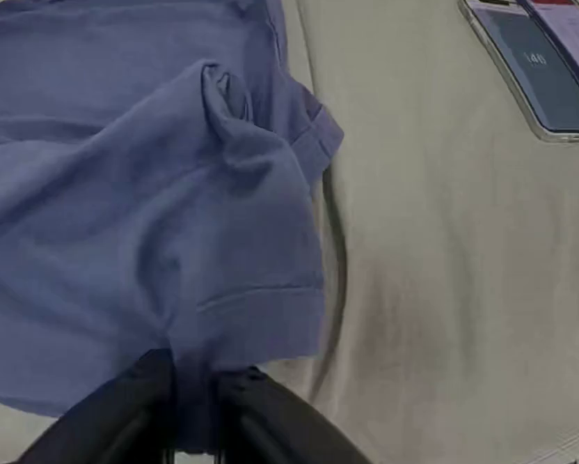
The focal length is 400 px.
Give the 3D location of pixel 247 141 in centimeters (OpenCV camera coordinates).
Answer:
(-1.8, -4.1, 17.5)

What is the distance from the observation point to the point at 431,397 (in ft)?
0.508

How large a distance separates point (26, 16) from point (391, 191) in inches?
11.00

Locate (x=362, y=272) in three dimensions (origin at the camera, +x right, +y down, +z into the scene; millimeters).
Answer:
(32, 18, 175)

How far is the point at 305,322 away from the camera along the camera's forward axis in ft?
0.506

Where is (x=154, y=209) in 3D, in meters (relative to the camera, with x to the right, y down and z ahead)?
(-0.058, -0.009, 0.164)

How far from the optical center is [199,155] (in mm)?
176

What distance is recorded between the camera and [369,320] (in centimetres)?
16.7

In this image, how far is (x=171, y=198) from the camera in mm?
167

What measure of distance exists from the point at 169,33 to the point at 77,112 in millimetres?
78

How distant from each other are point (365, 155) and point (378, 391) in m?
0.113

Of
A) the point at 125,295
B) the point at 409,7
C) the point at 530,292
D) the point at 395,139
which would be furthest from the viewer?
the point at 409,7

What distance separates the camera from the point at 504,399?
15.6 centimetres

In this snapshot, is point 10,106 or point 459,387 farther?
point 10,106

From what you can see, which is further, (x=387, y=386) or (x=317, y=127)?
(x=317, y=127)

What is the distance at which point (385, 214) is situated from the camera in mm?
188

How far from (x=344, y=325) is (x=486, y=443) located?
0.284 feet

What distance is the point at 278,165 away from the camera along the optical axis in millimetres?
171

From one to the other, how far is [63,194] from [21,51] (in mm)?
136

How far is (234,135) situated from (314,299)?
80 millimetres

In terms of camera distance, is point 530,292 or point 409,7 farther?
point 409,7

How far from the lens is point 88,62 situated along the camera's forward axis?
0.205 m

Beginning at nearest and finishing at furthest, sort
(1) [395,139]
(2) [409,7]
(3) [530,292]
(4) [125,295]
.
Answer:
(4) [125,295] → (3) [530,292] → (1) [395,139] → (2) [409,7]
